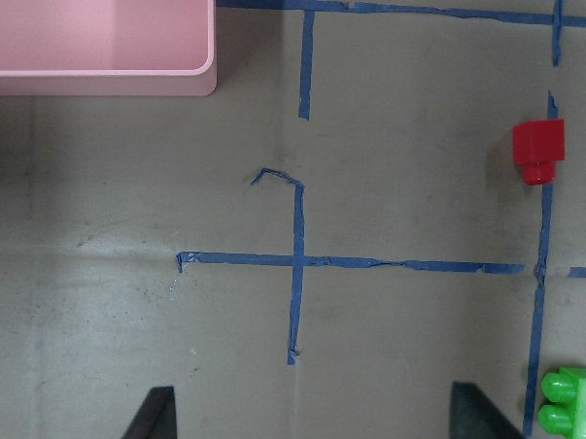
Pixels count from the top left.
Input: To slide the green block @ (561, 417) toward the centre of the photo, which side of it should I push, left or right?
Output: right
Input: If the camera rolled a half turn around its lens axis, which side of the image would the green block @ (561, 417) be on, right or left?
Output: left
